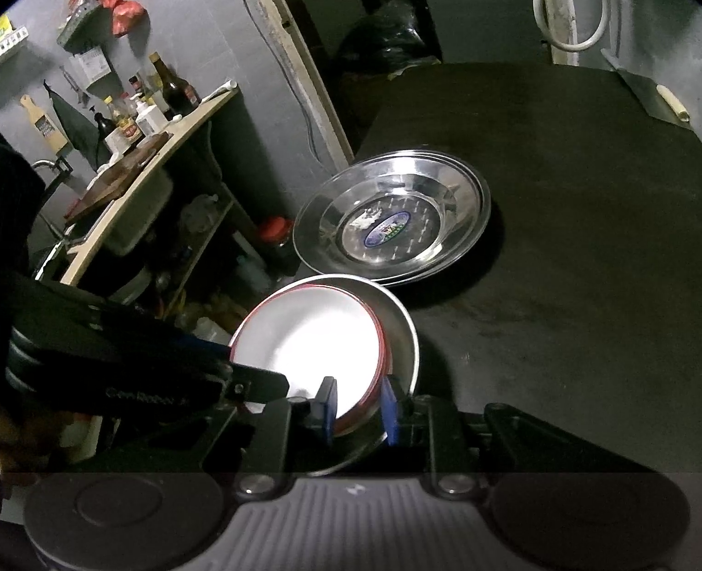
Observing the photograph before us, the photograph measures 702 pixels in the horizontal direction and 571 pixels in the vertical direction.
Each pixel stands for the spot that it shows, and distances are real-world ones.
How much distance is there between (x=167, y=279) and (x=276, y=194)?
1.812 feet

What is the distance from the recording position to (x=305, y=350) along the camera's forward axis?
17.9cm

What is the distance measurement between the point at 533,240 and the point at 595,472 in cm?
23.3

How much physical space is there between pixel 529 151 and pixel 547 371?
0.794ft

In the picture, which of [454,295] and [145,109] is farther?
[145,109]

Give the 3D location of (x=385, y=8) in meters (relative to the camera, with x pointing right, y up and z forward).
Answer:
(0.173, 1.493, 1.369)

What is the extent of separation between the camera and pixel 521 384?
0.611ft

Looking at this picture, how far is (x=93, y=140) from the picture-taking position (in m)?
0.907

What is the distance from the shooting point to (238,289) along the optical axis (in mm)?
1314

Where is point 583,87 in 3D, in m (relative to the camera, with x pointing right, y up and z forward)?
(0.351, 0.308, 0.360)

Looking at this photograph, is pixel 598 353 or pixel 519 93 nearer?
pixel 598 353

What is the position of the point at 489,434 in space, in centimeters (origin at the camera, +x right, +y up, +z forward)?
(3.3, -3.6, 7.1)

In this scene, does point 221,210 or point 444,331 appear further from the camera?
point 221,210

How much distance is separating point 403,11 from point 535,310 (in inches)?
73.50

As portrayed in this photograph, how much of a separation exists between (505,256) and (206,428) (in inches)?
9.41

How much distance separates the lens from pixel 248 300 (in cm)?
135.8

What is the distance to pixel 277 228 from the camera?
1.279 meters

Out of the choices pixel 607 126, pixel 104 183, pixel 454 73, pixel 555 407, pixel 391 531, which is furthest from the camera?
pixel 104 183

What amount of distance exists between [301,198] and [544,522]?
134.5 cm

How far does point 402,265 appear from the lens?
252mm

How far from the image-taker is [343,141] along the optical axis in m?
1.070

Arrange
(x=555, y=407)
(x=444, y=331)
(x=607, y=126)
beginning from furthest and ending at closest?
(x=607, y=126)
(x=444, y=331)
(x=555, y=407)

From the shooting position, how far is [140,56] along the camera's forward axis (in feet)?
2.713
